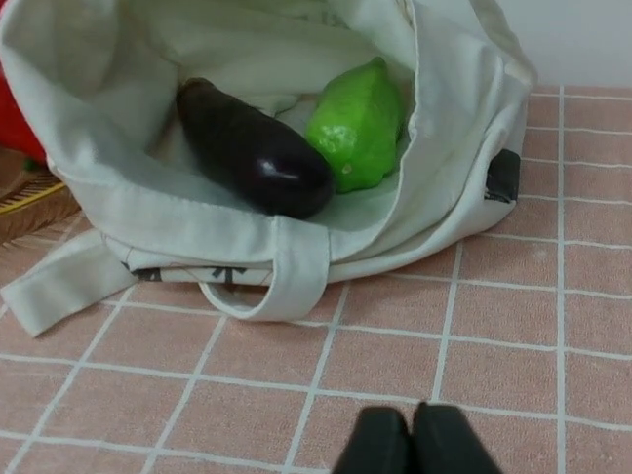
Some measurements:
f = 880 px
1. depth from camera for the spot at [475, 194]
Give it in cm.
~37.8 cm
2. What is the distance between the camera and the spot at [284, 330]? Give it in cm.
~35.0 cm
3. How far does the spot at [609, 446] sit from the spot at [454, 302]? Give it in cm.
~8.9 cm
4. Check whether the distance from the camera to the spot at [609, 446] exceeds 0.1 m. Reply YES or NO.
YES
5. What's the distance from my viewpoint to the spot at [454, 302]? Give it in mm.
~362 mm
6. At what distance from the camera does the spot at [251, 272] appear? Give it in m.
~0.357 m
